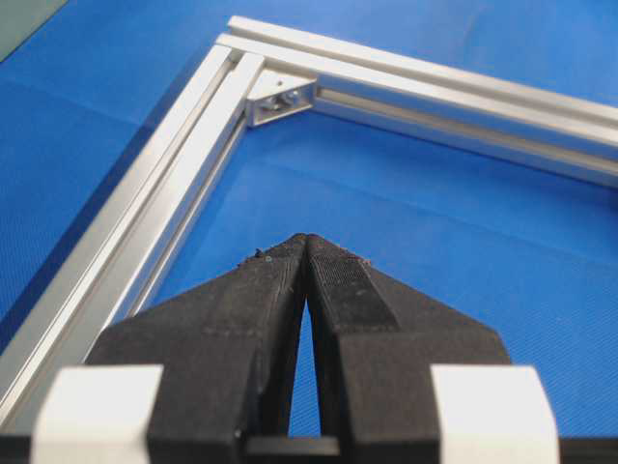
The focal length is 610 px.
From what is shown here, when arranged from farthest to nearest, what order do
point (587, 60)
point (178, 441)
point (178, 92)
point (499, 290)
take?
point (587, 60) > point (178, 92) > point (499, 290) > point (178, 441)

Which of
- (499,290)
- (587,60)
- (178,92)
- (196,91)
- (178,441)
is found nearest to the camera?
(178,441)

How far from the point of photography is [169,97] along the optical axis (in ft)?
1.12

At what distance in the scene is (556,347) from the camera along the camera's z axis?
0.26 meters

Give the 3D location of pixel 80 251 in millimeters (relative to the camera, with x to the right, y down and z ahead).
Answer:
(-84, 9, 238)

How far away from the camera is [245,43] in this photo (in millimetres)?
334

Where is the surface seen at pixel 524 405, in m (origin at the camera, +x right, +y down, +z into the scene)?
(0.024, 0.019, 0.065)

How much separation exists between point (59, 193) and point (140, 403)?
24.9cm

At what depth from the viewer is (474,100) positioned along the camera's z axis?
31.5cm

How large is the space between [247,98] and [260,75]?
0.02 metres

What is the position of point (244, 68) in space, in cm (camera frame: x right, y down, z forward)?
(-2.8, -8.4, 32.1)

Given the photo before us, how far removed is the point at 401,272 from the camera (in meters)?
0.28

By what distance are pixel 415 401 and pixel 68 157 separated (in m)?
0.28

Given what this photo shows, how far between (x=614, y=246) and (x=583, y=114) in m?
0.07

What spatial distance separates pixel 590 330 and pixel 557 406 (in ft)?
0.14

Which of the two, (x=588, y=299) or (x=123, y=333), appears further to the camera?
(x=588, y=299)

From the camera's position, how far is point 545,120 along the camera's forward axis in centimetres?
31.0

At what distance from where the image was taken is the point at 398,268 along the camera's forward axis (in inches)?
10.99

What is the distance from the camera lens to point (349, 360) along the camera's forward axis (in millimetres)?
72

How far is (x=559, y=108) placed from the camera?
1.041 ft

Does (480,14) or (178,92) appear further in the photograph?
(480,14)

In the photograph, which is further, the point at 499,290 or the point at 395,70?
the point at 395,70

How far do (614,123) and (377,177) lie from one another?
127 mm
